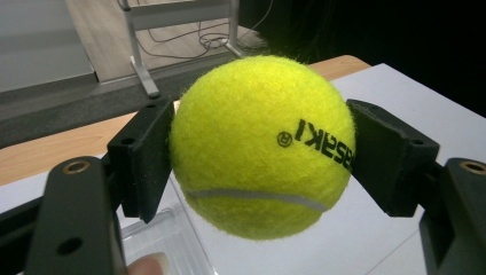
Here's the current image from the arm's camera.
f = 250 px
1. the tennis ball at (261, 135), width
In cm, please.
6.9
